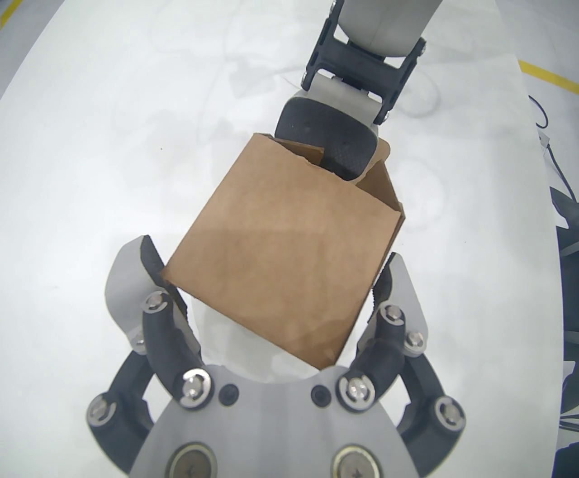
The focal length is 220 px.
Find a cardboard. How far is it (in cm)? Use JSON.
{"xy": [286, 249], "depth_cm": 9.3}
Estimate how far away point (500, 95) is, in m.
0.232
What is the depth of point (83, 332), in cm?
15.2
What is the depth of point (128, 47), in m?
0.204
